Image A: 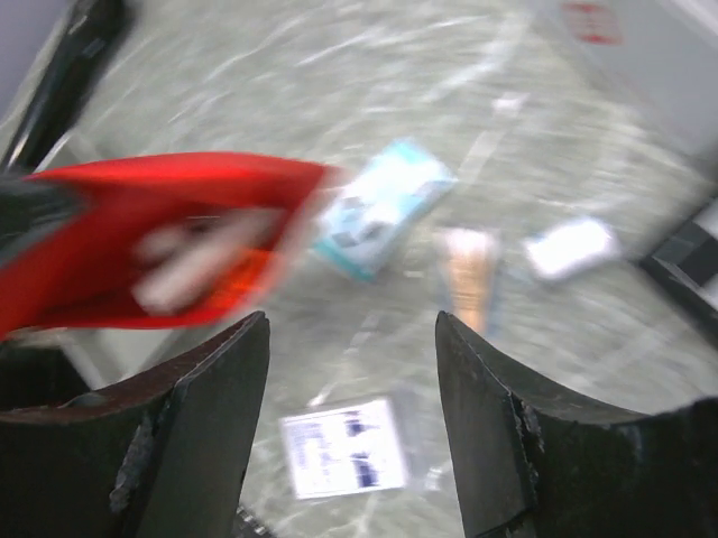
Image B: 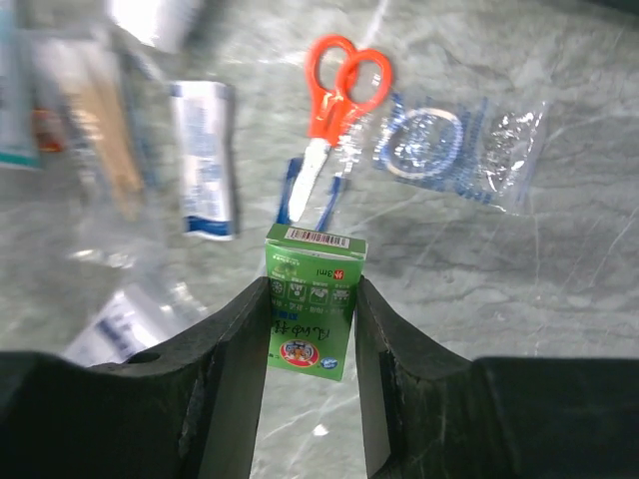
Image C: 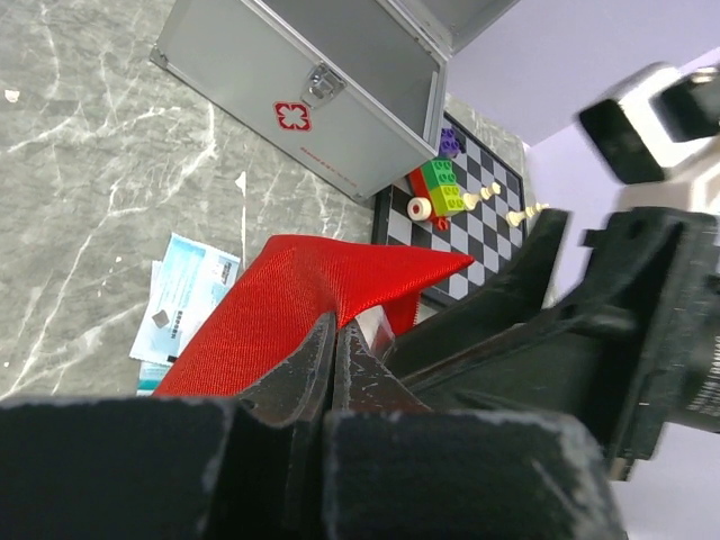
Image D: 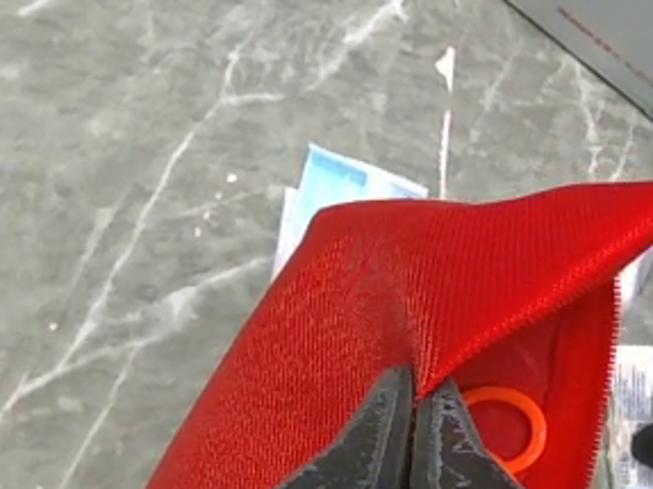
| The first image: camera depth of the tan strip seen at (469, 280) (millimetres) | 357 |
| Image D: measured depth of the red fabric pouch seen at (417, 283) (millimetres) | 169 |
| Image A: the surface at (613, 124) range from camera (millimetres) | 342 |
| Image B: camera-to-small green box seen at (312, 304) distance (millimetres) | 138 |
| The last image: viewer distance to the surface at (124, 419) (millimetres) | 338 |
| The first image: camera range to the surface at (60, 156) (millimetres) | 442 |
